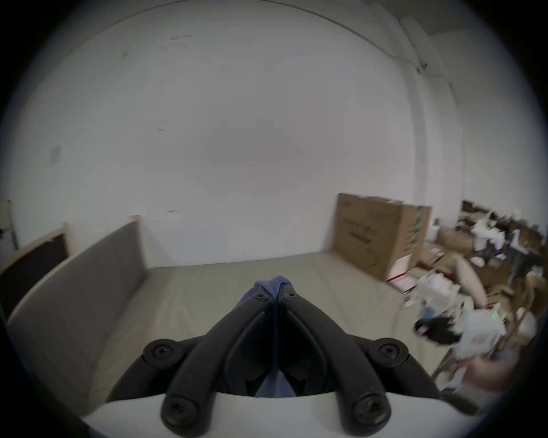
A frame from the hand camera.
What is the distance between the camera and the spot at x=258, y=208 (centimetres)? Reply in plain English.

Around 110.5 centimeters.

How far into the scene is the spot at x=266, y=269, counting from the camera (centimetres)? Reply in plain English.

I'd say 105.0 centimeters.

Compute the depth of the spot at x=347, y=239 in camera coordinates. Use centimetres. Reply in plain English.

Roughly 119.9 centimeters from the viewpoint.

